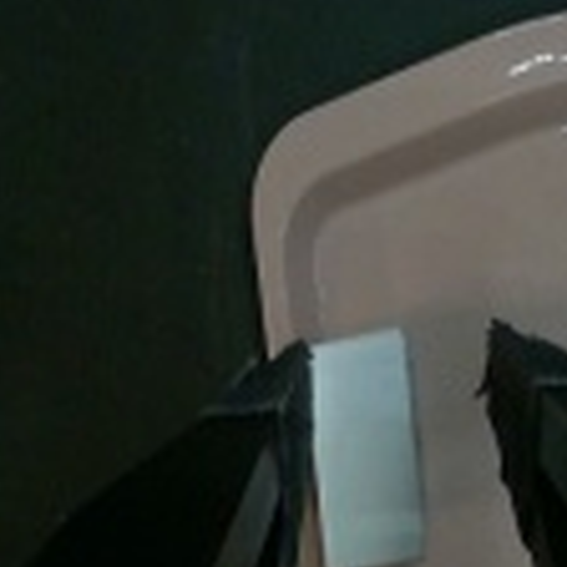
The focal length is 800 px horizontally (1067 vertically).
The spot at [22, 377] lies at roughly 9.4 in from the camera.
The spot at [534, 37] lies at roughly 7.7 in from the camera.
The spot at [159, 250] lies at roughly 9.1 in from the camera.
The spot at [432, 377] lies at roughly 8.2 in from the camera.
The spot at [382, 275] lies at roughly 8.3 in from the camera.
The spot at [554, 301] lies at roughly 7.9 in from the camera.
